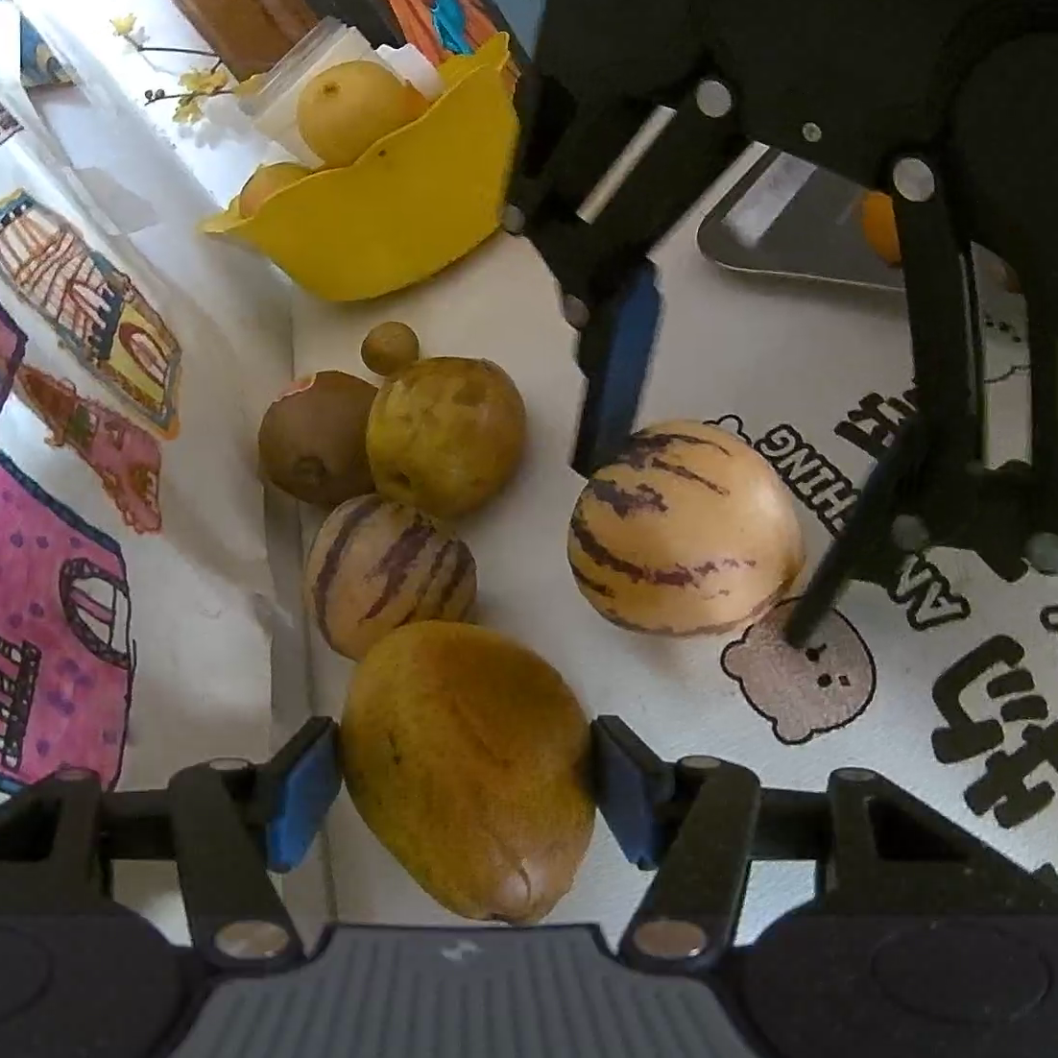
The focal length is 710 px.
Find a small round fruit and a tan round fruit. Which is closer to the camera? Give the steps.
Small round fruit: at (445, 420), depth ≈ 21.3 cm
Tan round fruit: at (462, 741), depth ≈ 12.9 cm
Depths: 12.9 < 21.3
Closer: tan round fruit
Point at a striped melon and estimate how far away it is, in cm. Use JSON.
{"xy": [685, 533], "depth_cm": 14.0}
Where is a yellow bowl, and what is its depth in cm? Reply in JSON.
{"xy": [366, 229], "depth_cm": 33.9}
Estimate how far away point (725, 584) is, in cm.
14.1
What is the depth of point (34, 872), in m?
0.06
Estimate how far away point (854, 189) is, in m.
0.25
